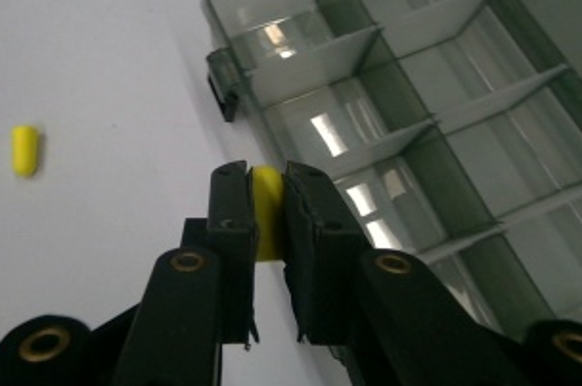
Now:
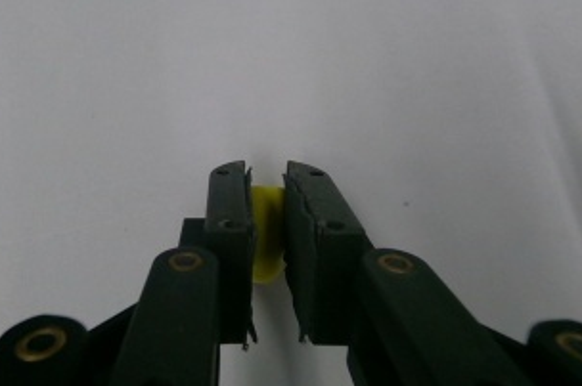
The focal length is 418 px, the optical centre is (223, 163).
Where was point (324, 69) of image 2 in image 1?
[69, 65]
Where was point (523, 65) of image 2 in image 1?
[172, 46]
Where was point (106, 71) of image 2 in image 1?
out of view
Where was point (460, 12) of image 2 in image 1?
[140, 24]
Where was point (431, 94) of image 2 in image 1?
[125, 68]
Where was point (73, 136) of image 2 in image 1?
out of view
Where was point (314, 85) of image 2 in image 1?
[64, 74]
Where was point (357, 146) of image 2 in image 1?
[87, 101]
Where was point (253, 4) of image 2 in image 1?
[29, 37]
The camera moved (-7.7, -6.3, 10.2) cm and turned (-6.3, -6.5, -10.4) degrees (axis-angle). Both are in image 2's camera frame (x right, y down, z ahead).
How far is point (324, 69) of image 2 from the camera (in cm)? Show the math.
Same point in image 1: (69, 65)
Lens distortion: small
Corrected for the turn = (69, 65) rotated by (6.3, 6.5, 10.4) degrees = (140, -3)
Disparity in x = 140 - 324 = -184 px
Pixels from centre = 140 - 223 = -83 px
Depth = (focal length × move right - pixels from centre × move ahead) / disparity = (418 × (-7.7) - (-83) × 10.2) / (-184) = (-3218.6 - (-846.6)) / (-184) = -2372 / (-184) = 12.9 cm
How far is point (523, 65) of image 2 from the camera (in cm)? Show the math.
Same point in image 1: (172, 46)
Lens distortion: small
Corrected for the turn = (172, 46) rotated by (6.3, 6.5, 10.4) degrees = (245, -8)
Disparity in x = 245 - 523 = -278 px
Pixels from centre = 245 - 223 = 22 px
Depth = (focal length × move right - pixels from centre × move ahead) / disparity = (418 × (-7.7) - 22 × 10.2) / (-278) = (-3218.6 - 224.4) / (-278) = -3443 / (-278) = 12.4 cm
